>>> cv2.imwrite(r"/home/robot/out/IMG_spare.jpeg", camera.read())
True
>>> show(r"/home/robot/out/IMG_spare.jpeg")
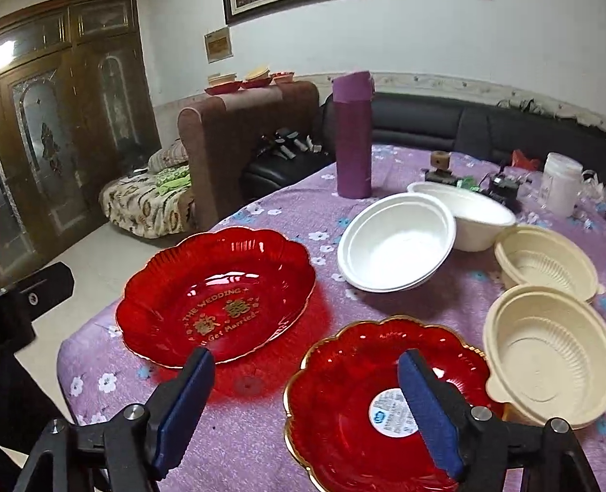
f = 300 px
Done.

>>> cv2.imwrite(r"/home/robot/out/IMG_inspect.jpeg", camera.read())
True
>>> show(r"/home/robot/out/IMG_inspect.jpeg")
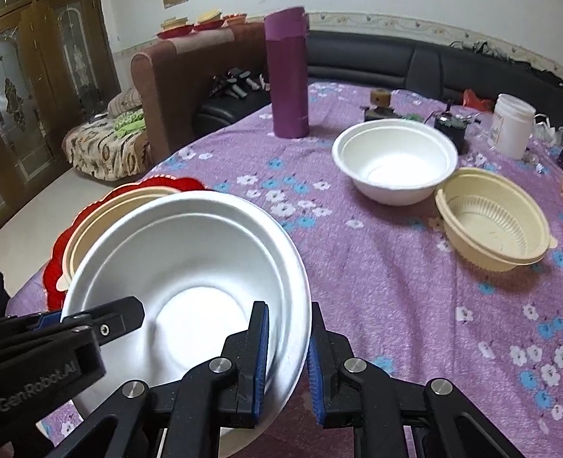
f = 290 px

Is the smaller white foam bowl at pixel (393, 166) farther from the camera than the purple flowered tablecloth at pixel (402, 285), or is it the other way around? smaller white foam bowl
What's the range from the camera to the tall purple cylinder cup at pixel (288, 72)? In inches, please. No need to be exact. 16
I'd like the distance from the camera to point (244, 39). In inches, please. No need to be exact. 57
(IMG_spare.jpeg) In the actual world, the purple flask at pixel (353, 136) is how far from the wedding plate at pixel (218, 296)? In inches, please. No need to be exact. 13
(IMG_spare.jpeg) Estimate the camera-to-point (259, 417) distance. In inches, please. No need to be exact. 8
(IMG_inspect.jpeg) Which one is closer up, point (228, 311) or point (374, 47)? point (228, 311)
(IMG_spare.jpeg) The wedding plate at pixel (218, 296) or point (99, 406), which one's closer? point (99, 406)
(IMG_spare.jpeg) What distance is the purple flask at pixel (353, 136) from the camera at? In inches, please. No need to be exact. 19
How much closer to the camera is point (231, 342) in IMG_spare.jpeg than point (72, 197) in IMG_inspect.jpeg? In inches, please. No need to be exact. 65
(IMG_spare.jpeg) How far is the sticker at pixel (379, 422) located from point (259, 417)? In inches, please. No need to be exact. 4
